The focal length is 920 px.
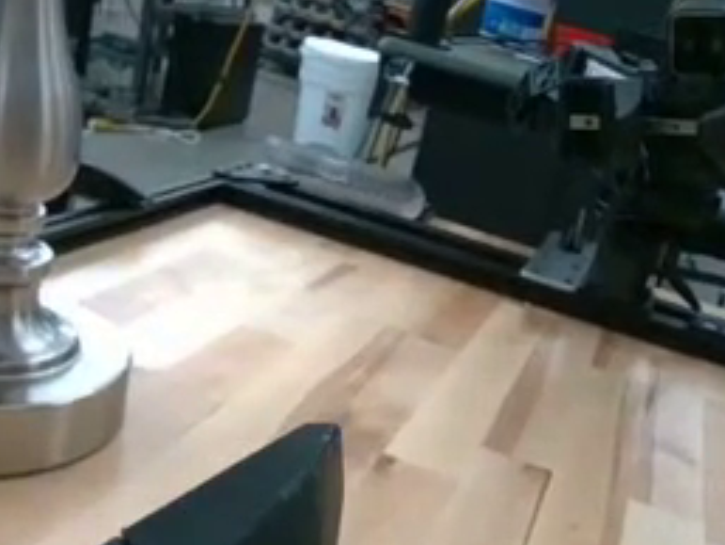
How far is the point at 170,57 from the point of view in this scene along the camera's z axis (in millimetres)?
3889

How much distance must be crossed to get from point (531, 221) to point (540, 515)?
44.8 cm

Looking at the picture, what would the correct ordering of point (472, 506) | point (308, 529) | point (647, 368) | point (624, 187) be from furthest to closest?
1. point (624, 187)
2. point (647, 368)
3. point (472, 506)
4. point (308, 529)

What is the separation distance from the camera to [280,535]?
0.08 metres

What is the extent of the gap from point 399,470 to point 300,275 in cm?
20.7

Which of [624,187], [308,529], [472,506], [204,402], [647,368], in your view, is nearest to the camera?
[308,529]

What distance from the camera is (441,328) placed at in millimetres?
528

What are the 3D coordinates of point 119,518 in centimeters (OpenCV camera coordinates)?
(-8.9, 9.2, 35.1)

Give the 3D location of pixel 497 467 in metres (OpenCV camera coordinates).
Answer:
(0.061, 0.087, 0.403)

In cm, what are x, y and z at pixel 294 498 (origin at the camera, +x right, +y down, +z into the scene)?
(-0.6, 2.1, 8.7)

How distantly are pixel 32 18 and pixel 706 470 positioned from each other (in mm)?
352

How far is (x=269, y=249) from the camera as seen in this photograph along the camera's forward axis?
2.005ft

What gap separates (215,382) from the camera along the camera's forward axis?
1.475 feet

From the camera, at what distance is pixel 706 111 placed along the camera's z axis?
1.899 ft

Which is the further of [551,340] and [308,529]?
[551,340]

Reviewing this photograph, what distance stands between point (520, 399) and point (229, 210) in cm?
29.4

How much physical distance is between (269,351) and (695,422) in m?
0.23

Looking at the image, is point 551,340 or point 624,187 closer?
point 551,340

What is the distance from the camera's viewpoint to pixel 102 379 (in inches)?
15.81

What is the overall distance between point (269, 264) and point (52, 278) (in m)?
0.13

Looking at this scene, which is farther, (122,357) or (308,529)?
(122,357)

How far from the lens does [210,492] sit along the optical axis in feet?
0.28

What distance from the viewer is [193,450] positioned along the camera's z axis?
395 millimetres
